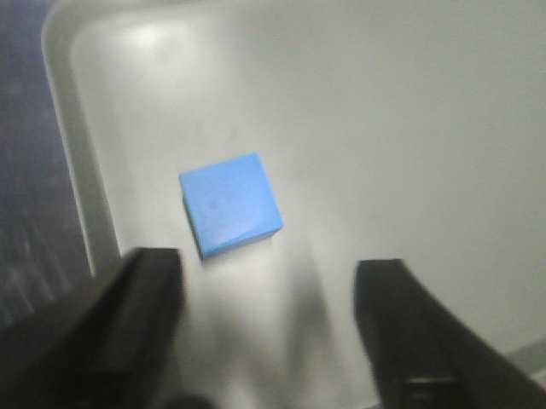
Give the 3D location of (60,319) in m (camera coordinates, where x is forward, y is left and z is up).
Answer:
(0.078, 0.037, -0.025)

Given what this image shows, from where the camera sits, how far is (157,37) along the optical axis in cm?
23.8

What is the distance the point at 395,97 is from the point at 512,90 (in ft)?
0.255

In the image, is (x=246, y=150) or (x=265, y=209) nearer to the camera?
(x=265, y=209)

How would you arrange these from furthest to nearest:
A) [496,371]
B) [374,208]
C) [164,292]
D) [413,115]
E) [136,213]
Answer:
[413,115] → [374,208] → [136,213] → [164,292] → [496,371]

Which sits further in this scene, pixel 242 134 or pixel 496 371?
pixel 242 134

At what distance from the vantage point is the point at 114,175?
0.692 ft

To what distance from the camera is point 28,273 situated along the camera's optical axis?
0.642 ft

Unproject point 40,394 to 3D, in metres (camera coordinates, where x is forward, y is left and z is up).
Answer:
(0.065, 0.034, -0.032)

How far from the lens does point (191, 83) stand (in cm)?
23.2

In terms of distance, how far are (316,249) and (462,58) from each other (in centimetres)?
15.6

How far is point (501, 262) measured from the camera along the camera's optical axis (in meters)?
0.230

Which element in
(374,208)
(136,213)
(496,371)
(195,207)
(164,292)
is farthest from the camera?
(374,208)

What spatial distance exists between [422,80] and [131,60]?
169mm

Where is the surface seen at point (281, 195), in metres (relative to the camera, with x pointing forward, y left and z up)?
(0.221, -0.008, -0.005)

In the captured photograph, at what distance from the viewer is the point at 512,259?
231mm

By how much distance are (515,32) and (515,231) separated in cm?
13.5

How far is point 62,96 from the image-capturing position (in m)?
0.215

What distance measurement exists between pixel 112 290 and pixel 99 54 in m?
0.175

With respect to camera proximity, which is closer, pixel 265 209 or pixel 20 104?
pixel 265 209

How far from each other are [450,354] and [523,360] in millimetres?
176

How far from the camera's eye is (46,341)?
0.233 feet

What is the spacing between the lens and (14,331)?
0.075 metres
